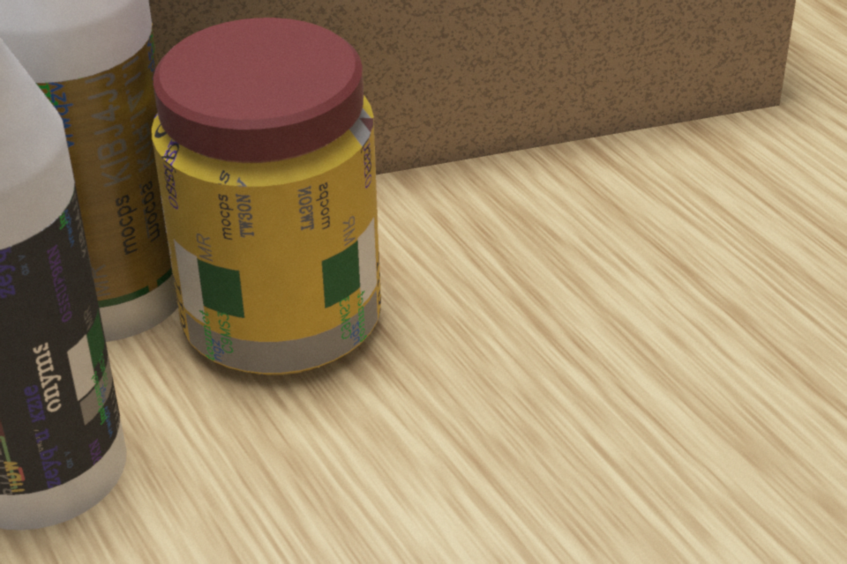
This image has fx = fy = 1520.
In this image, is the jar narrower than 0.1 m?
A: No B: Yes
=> B
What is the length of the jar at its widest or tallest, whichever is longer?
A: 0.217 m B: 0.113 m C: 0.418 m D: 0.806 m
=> B
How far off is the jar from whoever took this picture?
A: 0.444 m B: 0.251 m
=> A
